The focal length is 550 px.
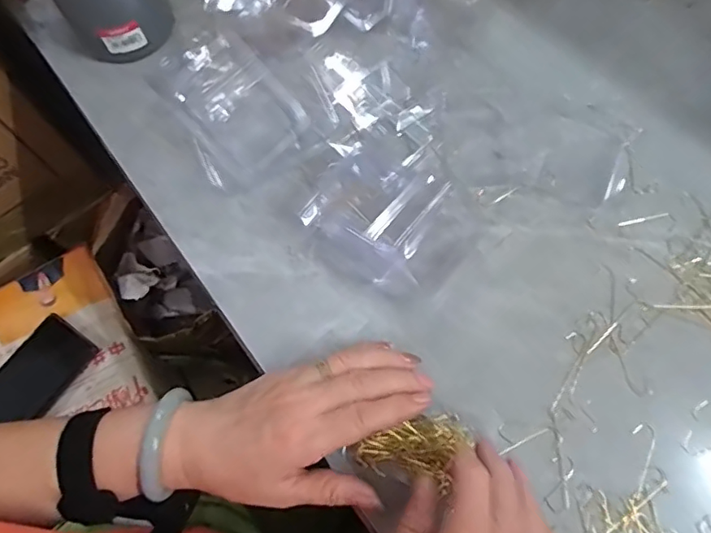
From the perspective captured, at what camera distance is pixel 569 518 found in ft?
1.118

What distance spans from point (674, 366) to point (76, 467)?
15.39 inches

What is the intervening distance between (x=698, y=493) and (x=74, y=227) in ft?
2.697

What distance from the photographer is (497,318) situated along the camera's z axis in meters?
0.390

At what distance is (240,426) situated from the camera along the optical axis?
13.00 inches

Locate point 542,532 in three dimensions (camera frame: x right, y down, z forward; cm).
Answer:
(9.9, 14.1, 29.2)

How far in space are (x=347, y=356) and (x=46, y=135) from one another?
54.2 centimetres

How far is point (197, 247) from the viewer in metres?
0.414

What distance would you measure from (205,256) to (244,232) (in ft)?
0.110

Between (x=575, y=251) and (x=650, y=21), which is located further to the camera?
(x=650, y=21)

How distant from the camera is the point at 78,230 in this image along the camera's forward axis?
837 millimetres

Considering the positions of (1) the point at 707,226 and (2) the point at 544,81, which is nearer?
(1) the point at 707,226

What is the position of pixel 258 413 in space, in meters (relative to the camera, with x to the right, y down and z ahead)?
(-0.058, 0.088, 0.331)

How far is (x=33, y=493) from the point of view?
0.328 meters

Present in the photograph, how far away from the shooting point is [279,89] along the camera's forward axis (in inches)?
17.57

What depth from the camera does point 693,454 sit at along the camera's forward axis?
0.353 m

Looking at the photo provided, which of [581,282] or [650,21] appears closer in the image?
[581,282]

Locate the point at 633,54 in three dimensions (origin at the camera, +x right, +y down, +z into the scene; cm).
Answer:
(23.4, -17.9, 46.4)

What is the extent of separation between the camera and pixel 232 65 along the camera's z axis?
45.5 cm

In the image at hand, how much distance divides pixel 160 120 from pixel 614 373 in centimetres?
39.7

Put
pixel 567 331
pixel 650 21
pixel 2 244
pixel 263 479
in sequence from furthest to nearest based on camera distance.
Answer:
pixel 2 244
pixel 650 21
pixel 567 331
pixel 263 479

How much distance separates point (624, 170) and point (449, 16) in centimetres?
19.1

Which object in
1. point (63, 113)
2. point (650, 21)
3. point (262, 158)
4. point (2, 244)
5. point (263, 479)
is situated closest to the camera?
point (263, 479)
